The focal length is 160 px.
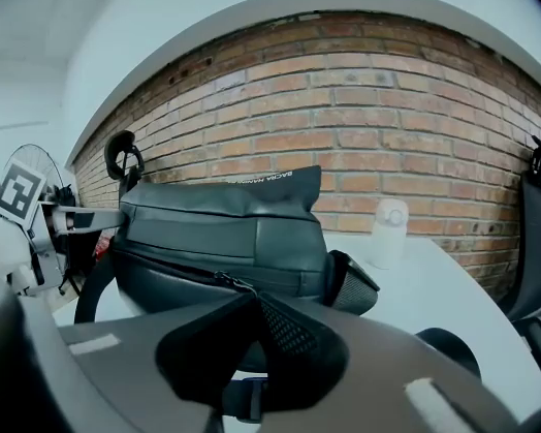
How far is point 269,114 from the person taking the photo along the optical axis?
40.5cm

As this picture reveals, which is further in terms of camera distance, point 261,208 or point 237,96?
point 237,96

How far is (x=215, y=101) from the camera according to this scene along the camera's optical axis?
43.4cm

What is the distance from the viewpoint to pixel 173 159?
1.795 ft

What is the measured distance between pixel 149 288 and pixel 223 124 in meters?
0.496

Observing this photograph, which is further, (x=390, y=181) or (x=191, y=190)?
(x=390, y=181)

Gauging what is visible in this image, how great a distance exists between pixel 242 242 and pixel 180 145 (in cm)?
59.4

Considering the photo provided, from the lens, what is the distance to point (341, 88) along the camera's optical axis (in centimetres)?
33.1

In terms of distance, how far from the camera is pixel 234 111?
42.8 cm

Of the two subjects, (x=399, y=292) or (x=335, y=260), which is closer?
(x=335, y=260)

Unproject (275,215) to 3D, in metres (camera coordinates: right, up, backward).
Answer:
(0.004, 0.001, -0.122)

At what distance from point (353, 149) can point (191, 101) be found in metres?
0.567

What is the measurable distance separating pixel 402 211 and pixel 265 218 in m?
0.259

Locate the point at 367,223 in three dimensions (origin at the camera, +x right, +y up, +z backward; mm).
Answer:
(279, -20, -416)

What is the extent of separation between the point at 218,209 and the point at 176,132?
0.584 meters

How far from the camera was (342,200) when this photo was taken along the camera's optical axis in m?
0.421

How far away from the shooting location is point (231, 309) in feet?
0.267

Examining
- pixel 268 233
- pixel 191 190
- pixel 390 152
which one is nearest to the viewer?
pixel 268 233

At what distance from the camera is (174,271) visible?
125 millimetres

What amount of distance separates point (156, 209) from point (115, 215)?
0.081m

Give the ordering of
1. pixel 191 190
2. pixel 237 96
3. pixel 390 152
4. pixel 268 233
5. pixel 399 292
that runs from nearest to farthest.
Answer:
pixel 268 233
pixel 191 190
pixel 399 292
pixel 390 152
pixel 237 96

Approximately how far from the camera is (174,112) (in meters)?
0.485

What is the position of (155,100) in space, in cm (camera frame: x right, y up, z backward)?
(-50.0, 51.6, -49.2)
